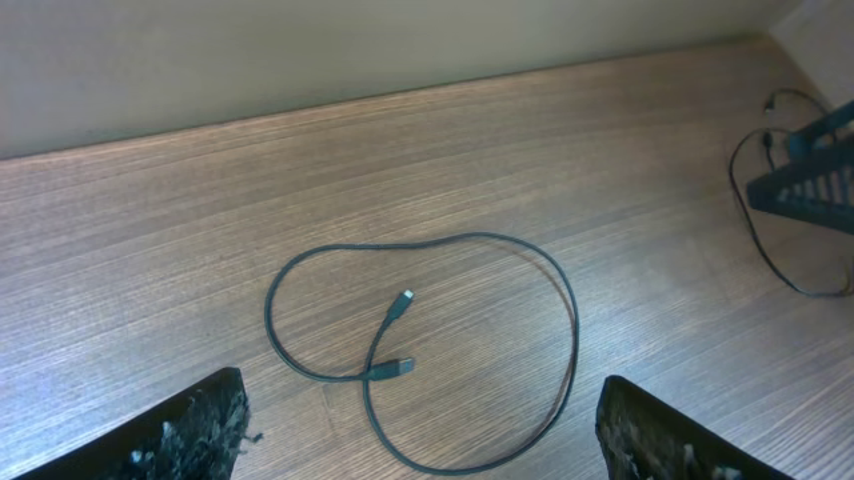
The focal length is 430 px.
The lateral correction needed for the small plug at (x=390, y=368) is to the left.
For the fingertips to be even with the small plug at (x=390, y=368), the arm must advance 21.8 centimeters.
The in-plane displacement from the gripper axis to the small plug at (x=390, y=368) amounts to 3.2 centimeters left and 19.2 centimeters down.
